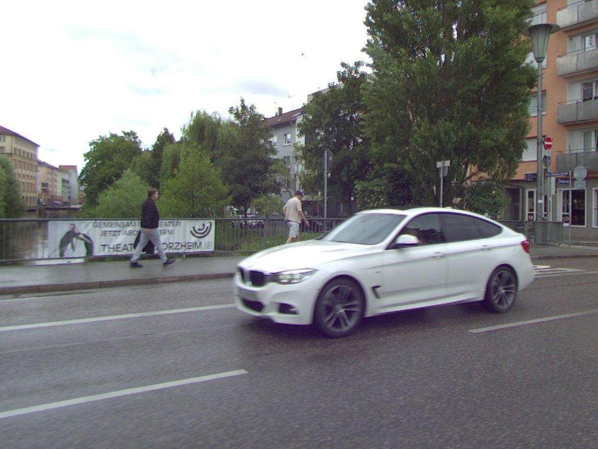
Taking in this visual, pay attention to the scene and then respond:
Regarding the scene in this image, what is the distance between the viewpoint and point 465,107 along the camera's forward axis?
23.5 meters

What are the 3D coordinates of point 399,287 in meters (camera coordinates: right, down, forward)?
(1.29, 0.77, 6.51)

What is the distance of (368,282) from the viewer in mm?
6185

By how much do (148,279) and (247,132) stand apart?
127 ft

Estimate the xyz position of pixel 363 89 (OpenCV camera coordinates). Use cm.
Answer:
(348, -698, 2683)

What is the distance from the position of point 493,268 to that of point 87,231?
899cm

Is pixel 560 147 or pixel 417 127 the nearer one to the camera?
pixel 417 127

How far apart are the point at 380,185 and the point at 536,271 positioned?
63.4 ft

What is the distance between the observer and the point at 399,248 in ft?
21.5

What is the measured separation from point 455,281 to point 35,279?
7.38 metres

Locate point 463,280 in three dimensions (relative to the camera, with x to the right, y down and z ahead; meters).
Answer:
(2.30, 0.75, 7.06)

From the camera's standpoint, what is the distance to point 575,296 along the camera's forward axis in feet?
28.3

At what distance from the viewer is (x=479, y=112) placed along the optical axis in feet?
89.7

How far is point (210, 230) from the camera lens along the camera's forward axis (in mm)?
13411

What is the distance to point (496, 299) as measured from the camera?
7.97m

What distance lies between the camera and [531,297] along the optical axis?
782 cm

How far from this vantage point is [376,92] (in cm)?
2526

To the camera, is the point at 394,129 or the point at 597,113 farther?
the point at 597,113

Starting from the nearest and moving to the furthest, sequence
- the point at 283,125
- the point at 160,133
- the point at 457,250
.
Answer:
the point at 457,250 < the point at 283,125 < the point at 160,133

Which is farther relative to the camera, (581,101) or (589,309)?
(581,101)

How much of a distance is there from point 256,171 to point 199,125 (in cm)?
1108

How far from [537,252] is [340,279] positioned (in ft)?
12.1

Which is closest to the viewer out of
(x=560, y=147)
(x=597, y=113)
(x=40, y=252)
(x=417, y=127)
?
(x=40, y=252)
